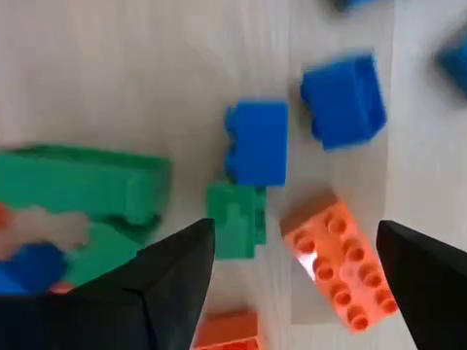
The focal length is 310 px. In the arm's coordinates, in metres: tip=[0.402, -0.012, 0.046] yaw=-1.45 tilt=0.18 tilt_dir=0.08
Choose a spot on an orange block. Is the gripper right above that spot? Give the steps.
Orange block: pixel (332, 266)
Spot straight below the gripper: (291, 194)
Offset right in the picture ≈ 0.018 m
Offset up in the picture ≈ -0.030 m
Picture right, in the arm's axes = (cos(yaw), sin(yaw)) = (cos(-1.45), sin(-1.45)) = (0.121, -0.993)
Picture up, in the arm's axes = (-sin(yaw), cos(yaw)) = (0.993, 0.121)
Move = offset right · picture right + offset up · picture up = 0.018 · (0.121, -0.993) + (-0.030) · (0.993, 0.121) = (-0.028, -0.022) m
New position = tip + move = (0.402, -0.012) + (-0.028, -0.022) = (0.374, -0.034) m
Distance to move = √((-0.028)² + (-0.022)²) = 0.036 m
Lined up (within 0.02 m)? 0.036 ≥ 0.02, so no
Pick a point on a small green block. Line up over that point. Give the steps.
Small green block: pixel (235, 222)
Spot straight below the gripper: (291, 194)
Offset right in the picture ≈ -0.026 m
Offset up in the picture ≈ -0.005 m
Picture right, in the arm's axes = (cos(yaw), sin(yaw)) = (cos(-1.45), sin(-1.45)) = (0.121, -0.993)
Picture up, in the arm's axes = (-sin(yaw), cos(yaw)) = (0.993, 0.121)
Move = offset right · picture right + offset up · picture up = -0.026 · (0.121, -0.993) + (-0.005) · (0.993, 0.121) = (-0.008, 0.025) m
New position = tip + move = (0.402, -0.012) + (-0.008, 0.025) = (0.394, 0.013) m
Distance to move = √((-0.008)² + 0.025²) = 0.026 m
Lined up to begin with (within 0.02 m)? 0.026 ≥ 0.02, so no
